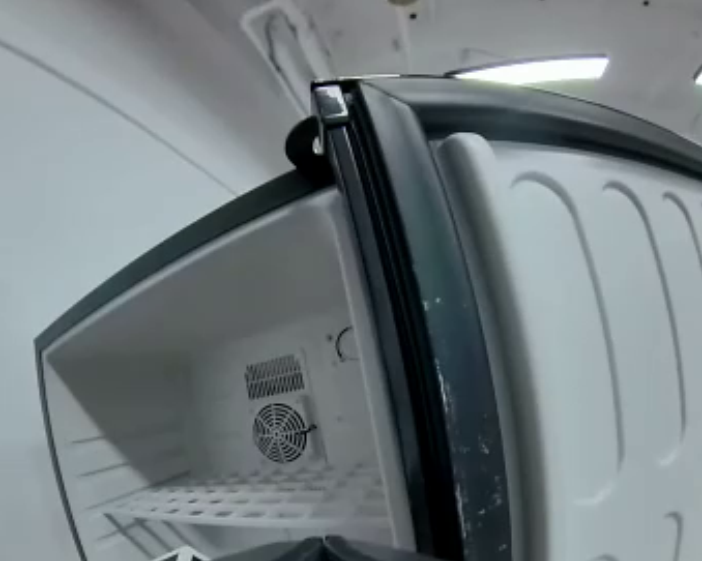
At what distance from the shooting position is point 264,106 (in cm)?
222.1

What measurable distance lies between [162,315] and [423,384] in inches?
9.61

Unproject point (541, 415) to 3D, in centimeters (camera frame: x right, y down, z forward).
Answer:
(6.0, 3.8, 8.3)

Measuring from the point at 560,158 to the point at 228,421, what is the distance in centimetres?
42.9

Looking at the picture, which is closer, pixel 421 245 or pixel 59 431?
pixel 421 245

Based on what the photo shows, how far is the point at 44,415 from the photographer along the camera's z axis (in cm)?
22.9

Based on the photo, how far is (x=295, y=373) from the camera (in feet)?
1.181

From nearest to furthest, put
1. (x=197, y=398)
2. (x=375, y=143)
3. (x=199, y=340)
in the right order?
(x=375, y=143)
(x=199, y=340)
(x=197, y=398)

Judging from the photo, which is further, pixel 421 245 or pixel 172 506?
pixel 172 506

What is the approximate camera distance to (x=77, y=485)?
0.702ft

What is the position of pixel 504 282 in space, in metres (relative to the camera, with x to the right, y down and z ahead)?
(0.049, -0.001, 0.097)

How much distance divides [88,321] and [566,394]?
0.337 meters

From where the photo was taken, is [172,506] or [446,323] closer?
[446,323]

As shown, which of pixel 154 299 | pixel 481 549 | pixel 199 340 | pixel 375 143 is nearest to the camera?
pixel 481 549

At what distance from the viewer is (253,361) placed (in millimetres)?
382

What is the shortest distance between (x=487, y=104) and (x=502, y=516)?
156 mm

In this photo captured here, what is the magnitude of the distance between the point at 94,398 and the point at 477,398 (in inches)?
15.67

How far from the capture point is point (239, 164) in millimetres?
1603

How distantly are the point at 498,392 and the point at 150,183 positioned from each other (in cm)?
115.1

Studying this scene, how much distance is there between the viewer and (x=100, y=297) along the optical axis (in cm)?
22.1

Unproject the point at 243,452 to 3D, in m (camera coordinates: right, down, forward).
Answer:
(-0.143, 0.220, 0.351)

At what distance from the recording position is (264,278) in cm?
23.2

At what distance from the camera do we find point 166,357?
0.382 meters
